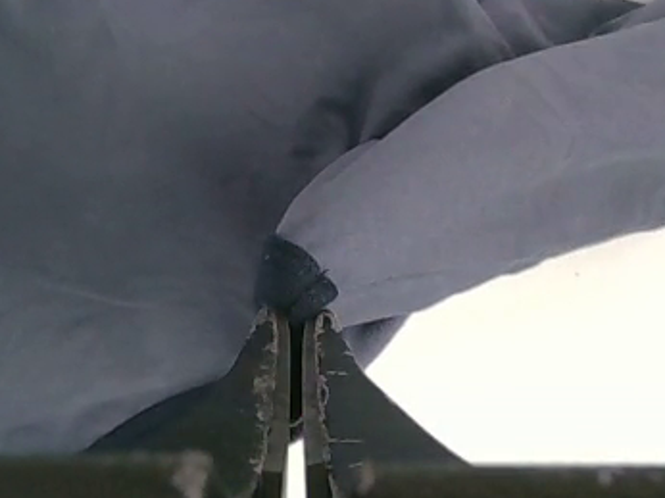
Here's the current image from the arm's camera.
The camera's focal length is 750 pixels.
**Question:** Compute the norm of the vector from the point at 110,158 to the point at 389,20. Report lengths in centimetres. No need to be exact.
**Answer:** Close to 12 cm.

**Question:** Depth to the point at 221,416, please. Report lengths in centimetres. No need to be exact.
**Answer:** It's 9 cm away.

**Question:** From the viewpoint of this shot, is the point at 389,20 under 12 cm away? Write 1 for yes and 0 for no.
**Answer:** 0

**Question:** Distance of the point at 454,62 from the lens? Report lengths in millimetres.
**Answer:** Roughly 306 mm from the viewpoint.

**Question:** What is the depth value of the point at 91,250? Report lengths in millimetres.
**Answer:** It's roughly 263 mm from the lens.

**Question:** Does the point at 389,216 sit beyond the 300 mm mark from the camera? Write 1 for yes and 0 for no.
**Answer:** 0

